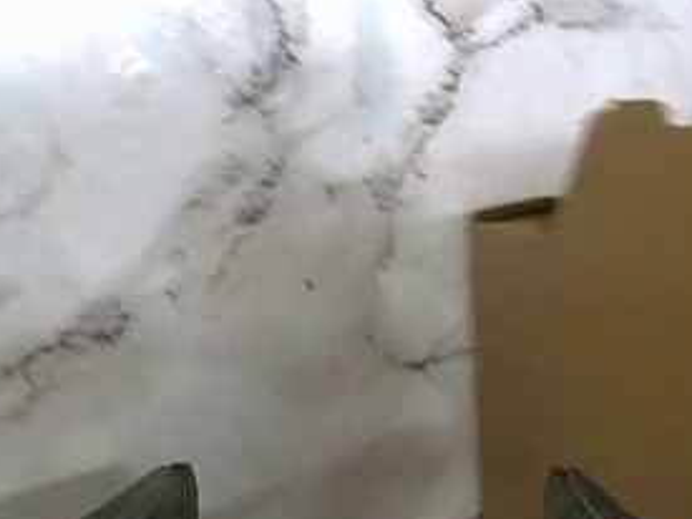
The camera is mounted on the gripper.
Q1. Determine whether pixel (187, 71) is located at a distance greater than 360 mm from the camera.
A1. No

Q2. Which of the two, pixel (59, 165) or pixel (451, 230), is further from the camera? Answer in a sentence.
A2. Pixel (451, 230) is the more distant one.

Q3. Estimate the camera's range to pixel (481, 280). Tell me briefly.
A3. Approximately 189 mm.

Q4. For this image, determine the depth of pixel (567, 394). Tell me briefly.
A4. Somewhere near 183 mm.

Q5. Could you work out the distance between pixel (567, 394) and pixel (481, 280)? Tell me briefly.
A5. 27 mm or so.

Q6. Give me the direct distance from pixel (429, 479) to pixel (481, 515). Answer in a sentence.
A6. That's roughly 17 mm.

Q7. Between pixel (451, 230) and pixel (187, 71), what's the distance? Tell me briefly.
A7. ~58 mm

